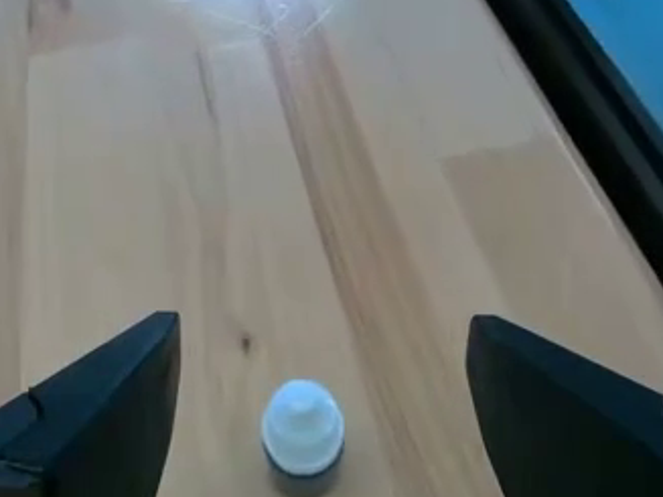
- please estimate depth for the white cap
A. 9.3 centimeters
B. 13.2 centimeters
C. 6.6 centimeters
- B.
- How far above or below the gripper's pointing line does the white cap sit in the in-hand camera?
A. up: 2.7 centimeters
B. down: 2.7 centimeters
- B.
